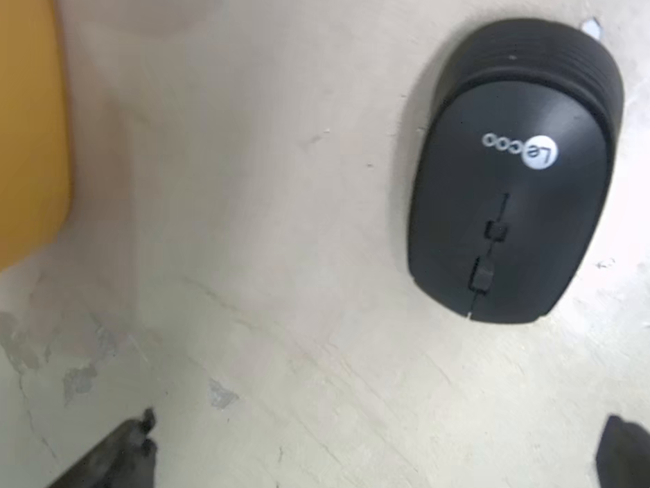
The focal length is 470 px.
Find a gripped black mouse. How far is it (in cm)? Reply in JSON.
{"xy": [529, 93], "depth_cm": 12.7}
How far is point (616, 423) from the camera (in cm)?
9.3
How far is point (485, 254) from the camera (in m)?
0.148
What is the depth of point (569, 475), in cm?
19.4
